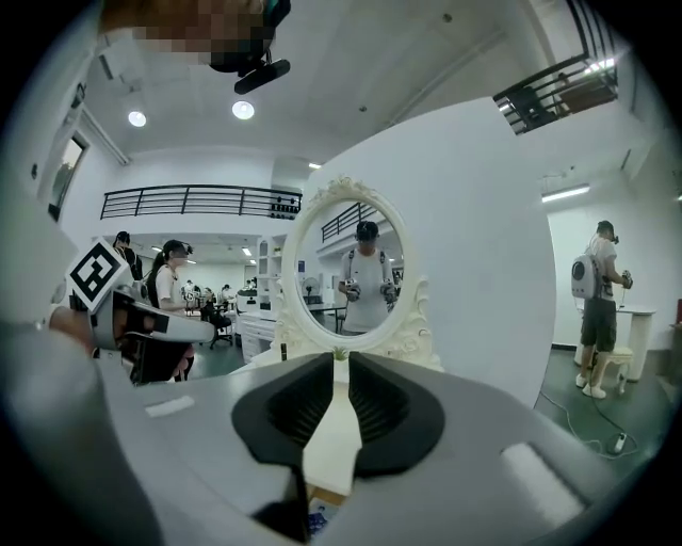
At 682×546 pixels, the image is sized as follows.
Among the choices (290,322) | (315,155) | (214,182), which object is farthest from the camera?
(315,155)

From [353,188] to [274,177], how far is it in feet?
15.840

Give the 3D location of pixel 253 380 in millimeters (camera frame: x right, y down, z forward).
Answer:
(-39, 49, 61)

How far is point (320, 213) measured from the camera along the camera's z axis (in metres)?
0.672

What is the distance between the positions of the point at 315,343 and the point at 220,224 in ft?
13.811

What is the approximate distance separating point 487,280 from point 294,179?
5.363 meters

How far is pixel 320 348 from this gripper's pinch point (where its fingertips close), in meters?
0.565

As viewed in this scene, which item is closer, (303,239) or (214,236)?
(303,239)

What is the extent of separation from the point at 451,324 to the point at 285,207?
4.502m

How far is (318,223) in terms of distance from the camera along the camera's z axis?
695mm

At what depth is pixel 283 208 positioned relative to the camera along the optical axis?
411.2 centimetres

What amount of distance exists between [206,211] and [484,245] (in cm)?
487.9

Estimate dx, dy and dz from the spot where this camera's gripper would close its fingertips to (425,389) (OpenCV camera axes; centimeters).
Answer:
(4.2, -0.7, -5.5)

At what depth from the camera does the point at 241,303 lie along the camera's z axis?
268.3 cm

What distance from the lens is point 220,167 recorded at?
10.771 ft

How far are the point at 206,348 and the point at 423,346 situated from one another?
3584 mm

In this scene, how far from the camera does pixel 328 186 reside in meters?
0.616

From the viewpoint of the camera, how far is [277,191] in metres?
4.011

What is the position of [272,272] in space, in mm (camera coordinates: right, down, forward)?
(-989, -15, 2299)

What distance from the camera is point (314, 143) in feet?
13.637

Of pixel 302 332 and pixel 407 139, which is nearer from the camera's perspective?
pixel 302 332

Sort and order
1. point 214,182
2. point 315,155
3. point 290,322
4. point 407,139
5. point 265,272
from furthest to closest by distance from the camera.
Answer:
1. point 315,155
2. point 214,182
3. point 265,272
4. point 407,139
5. point 290,322

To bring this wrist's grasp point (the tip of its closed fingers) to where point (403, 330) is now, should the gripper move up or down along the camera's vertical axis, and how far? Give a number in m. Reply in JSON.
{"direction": "down", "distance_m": 0.144}

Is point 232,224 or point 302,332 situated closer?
point 302,332

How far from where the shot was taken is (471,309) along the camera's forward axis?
1.747ft

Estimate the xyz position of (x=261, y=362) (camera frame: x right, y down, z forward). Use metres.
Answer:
(-0.316, 0.362, 0.576)

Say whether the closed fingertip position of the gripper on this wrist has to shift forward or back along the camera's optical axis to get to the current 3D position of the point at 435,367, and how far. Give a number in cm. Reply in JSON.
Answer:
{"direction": "forward", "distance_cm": 36.5}
